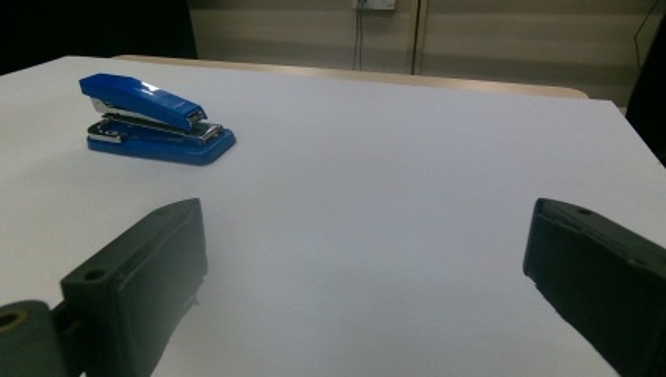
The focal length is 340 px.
[request] Estimate how far from the lens point [190, 90] is. (Unit: mm) Roughly is fine.
[reply] 423
[request] Estimate how far from the lens point [545, 150] is. (Unit: mm) Roughly is fine.
[reply] 271
[request] Estimate how far from the lens point [594, 327] is. (Unit: mm) Roughly is fine.
[reply] 72
[request] Estimate how far from the lens point [519, 263] is. (Unit: mm) Roughly is fine.
[reply] 181
[request] Estimate how far from the lens point [288, 281] is. (Unit: mm) Roughly is fine.
[reply] 179
[request] Estimate how far from the lens point [325, 332] is. (Unit: mm) Roughly is fine.
[reply] 155
